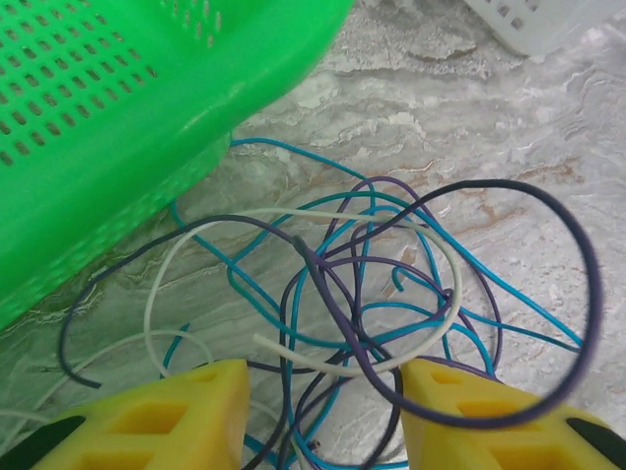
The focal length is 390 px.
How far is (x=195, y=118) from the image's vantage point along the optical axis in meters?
0.062

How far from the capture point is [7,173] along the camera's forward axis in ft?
0.181

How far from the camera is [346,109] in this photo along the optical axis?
17.9 cm

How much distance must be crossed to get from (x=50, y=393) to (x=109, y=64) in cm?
13.1

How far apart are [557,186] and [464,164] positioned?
47 millimetres

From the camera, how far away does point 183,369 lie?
138mm

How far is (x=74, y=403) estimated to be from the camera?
0.428 feet

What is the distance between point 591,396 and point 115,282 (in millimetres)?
193

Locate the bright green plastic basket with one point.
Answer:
(116, 97)

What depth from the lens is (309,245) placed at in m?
0.158

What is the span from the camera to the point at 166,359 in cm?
13.8

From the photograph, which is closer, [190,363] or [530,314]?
[190,363]

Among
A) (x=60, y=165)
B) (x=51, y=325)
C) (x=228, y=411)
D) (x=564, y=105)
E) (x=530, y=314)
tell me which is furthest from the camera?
(x=564, y=105)

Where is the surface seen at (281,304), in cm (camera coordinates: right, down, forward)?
(-1.2, 2.7, 14.9)

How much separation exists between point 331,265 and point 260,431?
0.214ft

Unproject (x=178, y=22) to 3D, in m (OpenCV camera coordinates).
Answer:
(-0.056, -0.088, 0.160)

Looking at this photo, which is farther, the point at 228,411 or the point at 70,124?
the point at 70,124

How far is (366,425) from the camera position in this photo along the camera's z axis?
140 millimetres
